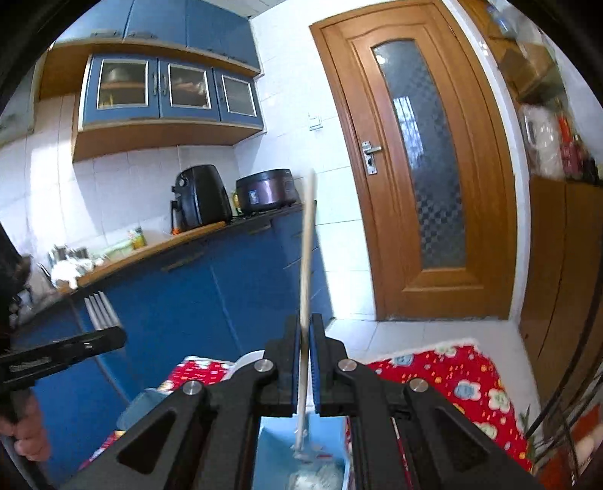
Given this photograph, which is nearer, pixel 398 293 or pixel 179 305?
pixel 179 305

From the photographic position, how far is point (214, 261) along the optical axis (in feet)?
2.46

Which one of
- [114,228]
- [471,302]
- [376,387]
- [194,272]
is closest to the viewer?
[376,387]

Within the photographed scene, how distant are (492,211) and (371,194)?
662 mm

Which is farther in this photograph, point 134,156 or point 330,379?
point 134,156

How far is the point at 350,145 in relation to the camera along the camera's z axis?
1.14 metres

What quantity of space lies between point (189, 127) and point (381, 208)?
1069mm

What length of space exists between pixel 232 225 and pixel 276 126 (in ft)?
2.80

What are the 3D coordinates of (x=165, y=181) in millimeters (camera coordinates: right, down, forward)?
(-732, -354, 1074)

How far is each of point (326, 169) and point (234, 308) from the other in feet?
2.91

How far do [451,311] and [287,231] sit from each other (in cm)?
102.8

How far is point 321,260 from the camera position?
1407 millimetres

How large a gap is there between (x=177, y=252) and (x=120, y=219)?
0.55 m

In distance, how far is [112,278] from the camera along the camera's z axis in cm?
44.4

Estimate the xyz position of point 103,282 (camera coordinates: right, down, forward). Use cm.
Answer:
(-49.5, 8.2, 41.9)

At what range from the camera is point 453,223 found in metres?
1.00

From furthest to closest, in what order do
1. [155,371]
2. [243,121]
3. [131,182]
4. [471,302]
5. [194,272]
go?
[243,121] > [471,302] > [131,182] > [194,272] > [155,371]

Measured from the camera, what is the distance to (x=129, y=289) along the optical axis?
48.4cm

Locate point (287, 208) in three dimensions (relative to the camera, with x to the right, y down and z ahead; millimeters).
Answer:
(-67, -177, 1117)

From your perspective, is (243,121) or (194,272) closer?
(194,272)

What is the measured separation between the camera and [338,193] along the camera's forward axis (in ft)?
4.17

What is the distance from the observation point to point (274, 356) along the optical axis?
0.272ft

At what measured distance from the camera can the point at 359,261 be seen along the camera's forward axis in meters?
1.32
